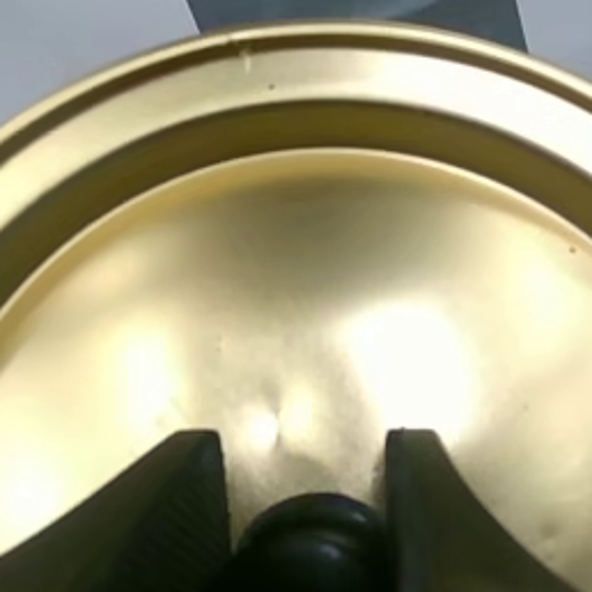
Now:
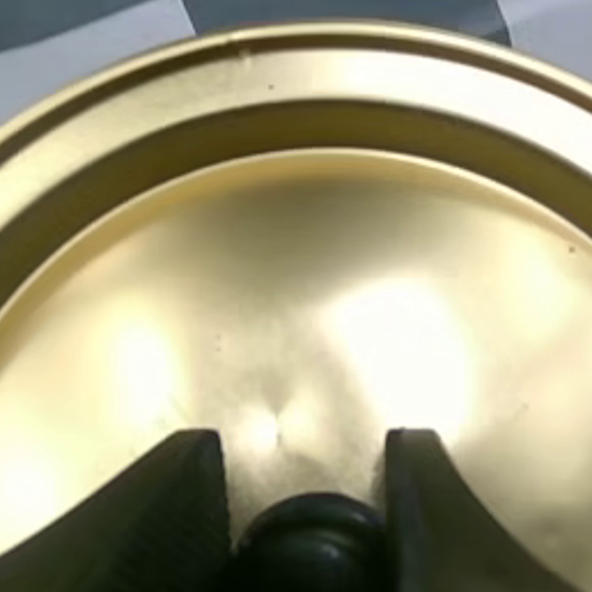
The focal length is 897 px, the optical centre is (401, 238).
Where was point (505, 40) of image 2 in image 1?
out of view
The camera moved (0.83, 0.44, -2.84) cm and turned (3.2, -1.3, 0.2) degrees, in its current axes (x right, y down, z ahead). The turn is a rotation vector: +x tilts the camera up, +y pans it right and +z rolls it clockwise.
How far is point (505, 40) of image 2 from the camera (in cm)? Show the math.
In image 1: out of view, so can't triangulate
Depth by eye ≈ 50.5 cm
